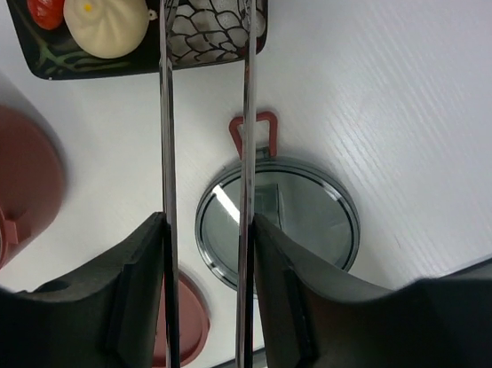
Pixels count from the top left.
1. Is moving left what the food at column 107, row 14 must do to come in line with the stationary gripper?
No
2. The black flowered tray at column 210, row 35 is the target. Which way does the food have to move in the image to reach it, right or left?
Right
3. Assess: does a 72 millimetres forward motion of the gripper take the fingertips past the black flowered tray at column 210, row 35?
No
